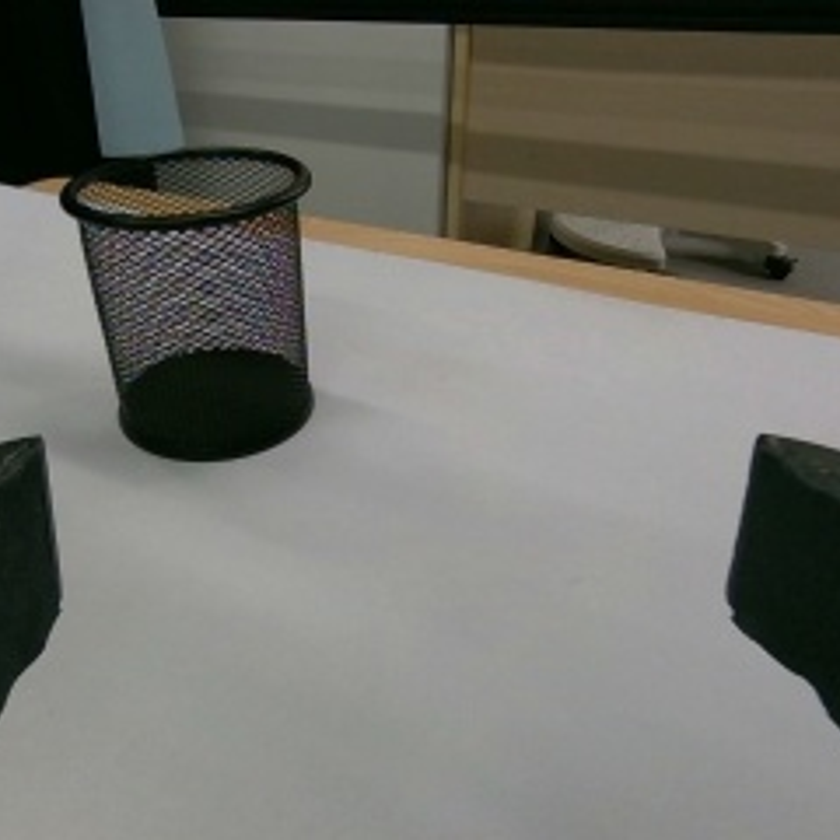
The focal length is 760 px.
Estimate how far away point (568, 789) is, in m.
0.18
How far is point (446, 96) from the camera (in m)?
1.43
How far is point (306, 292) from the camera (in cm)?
43.3
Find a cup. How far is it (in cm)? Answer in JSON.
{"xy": [194, 299], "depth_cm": 26.3}
